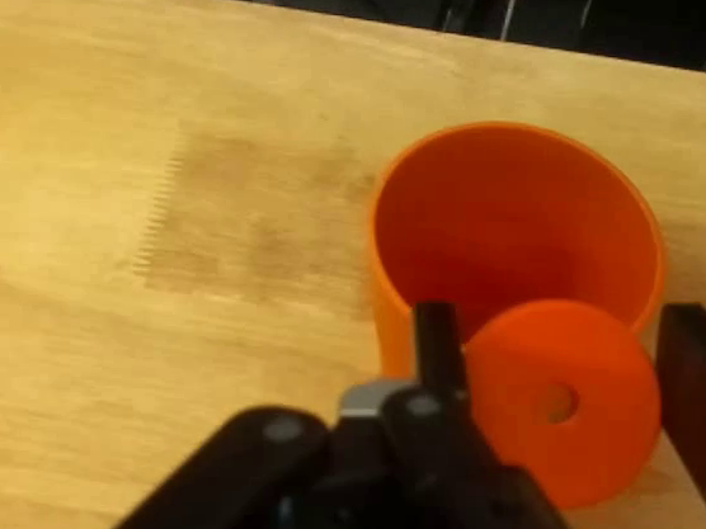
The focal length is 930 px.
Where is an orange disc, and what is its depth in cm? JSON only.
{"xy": [556, 362], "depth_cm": 16.2}
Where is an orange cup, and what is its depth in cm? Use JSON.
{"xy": [512, 222], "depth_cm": 28.3}
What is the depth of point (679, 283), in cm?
33.6
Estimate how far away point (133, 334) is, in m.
0.306
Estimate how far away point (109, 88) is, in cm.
36.4
